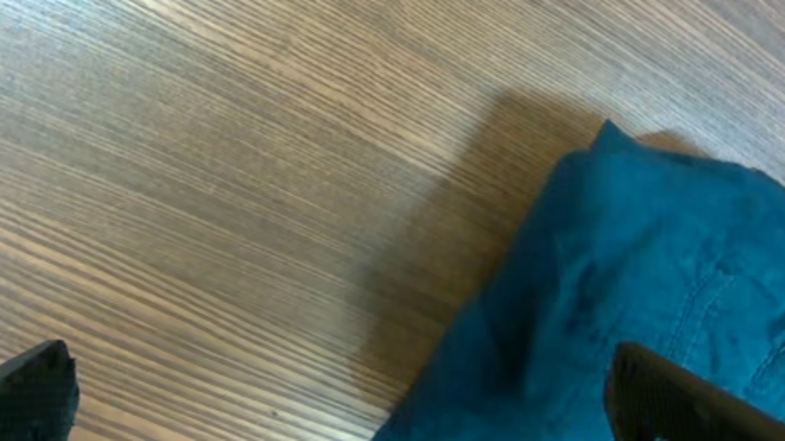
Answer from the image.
Measured at the fingertips, my distance to the blue fabric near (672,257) is 240 millimetres.
